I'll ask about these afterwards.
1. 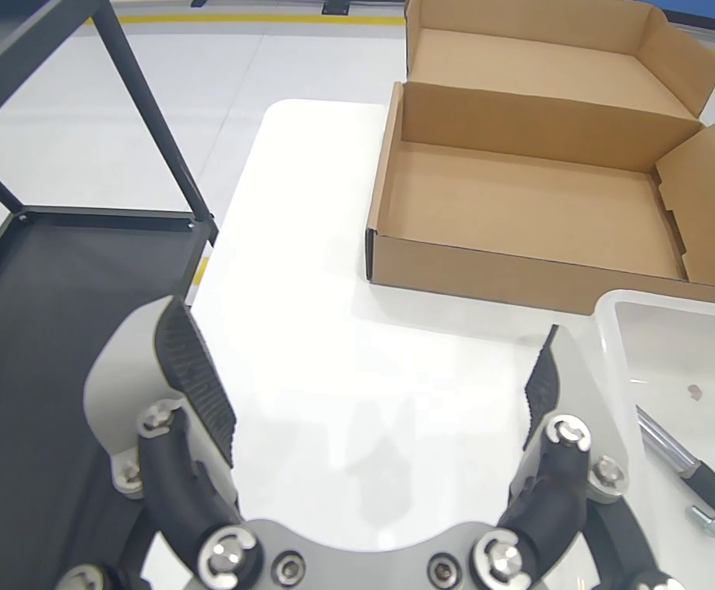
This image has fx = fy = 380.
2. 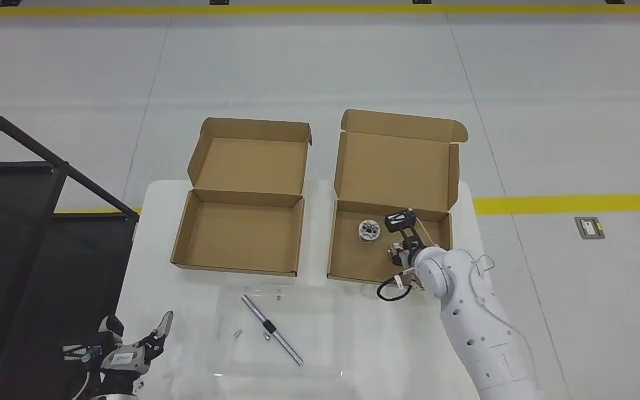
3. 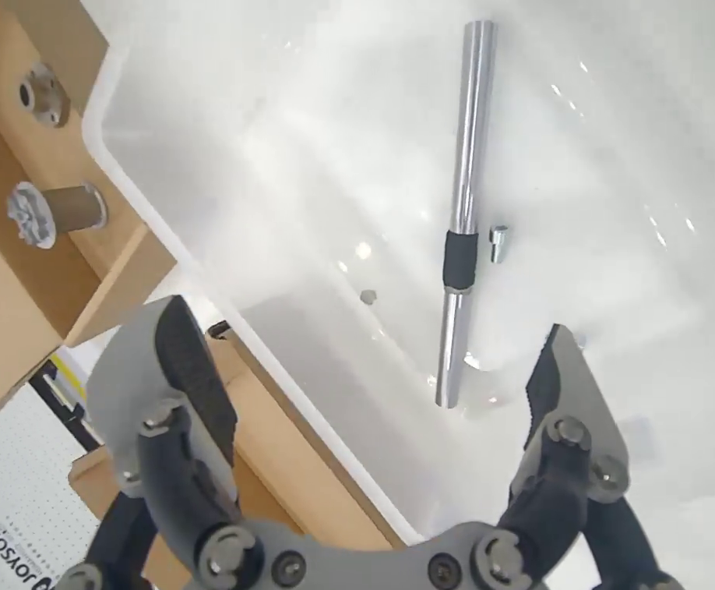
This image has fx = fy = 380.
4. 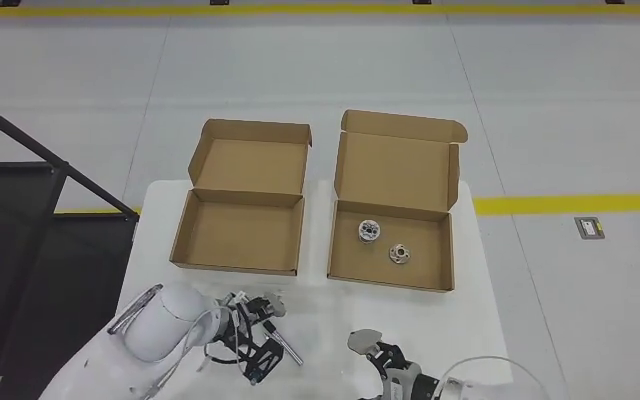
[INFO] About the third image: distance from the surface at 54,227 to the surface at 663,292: 43.8 centimeters
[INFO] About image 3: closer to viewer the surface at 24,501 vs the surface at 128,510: the surface at 128,510
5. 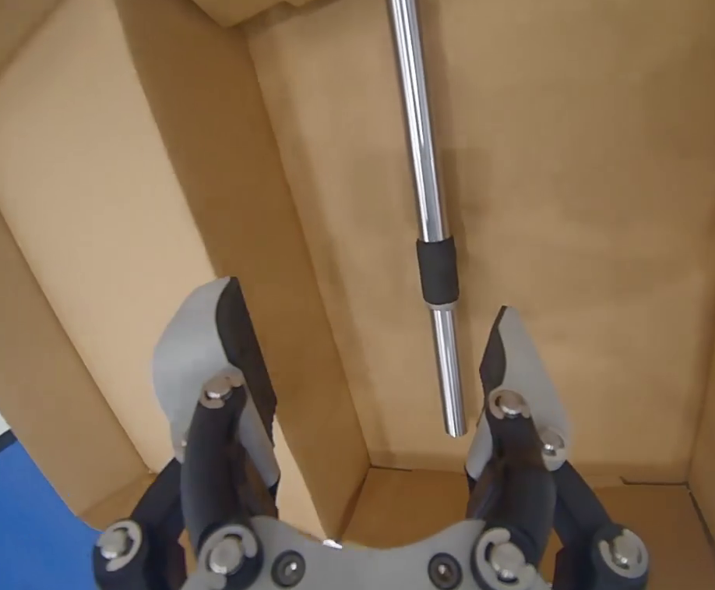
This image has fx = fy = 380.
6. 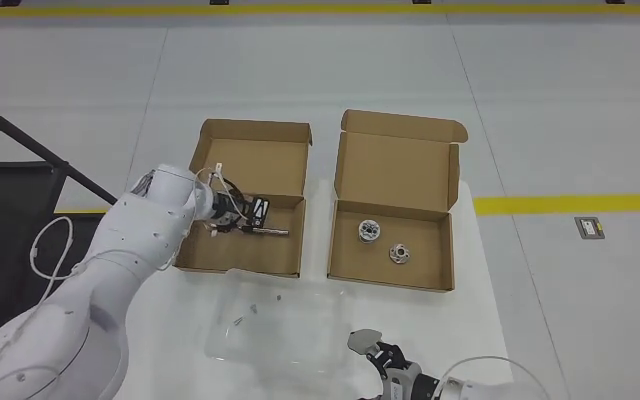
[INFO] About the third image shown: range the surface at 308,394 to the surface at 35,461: 223.9 centimeters
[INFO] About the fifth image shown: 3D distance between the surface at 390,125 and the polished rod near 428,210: 4.4 centimeters
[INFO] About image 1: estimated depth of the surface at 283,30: 194.0 centimeters
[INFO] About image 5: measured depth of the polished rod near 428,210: 17.3 centimeters
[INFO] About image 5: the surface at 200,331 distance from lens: 10.5 centimeters
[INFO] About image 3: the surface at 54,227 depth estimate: 30.7 centimeters
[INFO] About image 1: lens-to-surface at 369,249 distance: 28.9 centimeters
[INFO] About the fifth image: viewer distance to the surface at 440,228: 17.5 centimeters
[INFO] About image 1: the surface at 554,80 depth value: 43.0 centimeters
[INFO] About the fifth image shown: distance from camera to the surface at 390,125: 17.8 centimeters
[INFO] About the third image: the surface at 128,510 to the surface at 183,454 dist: 1.9 centimeters
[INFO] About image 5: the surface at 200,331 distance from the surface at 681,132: 19.4 centimeters
